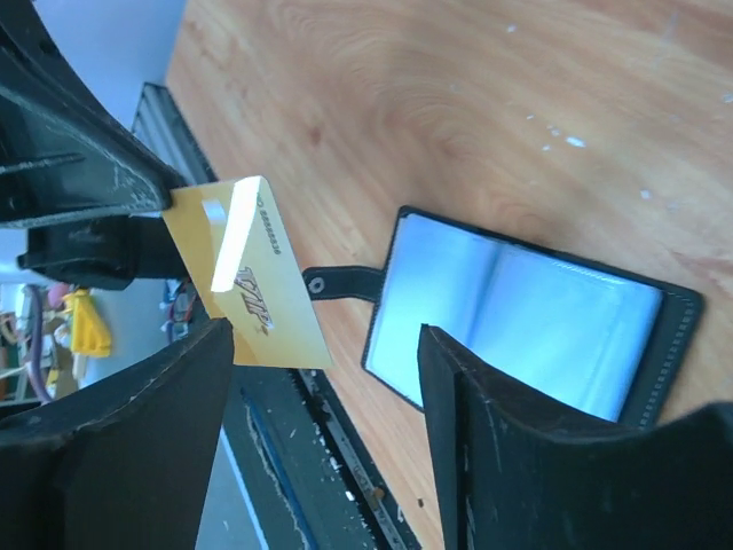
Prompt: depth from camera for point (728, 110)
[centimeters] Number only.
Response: 17.6

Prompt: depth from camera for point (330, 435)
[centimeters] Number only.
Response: 34.4

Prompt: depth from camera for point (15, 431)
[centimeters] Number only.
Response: 6.7

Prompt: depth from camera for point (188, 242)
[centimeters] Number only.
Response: 18.8

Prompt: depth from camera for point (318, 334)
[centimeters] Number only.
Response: 19.4

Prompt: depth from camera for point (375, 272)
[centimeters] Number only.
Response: 30.6

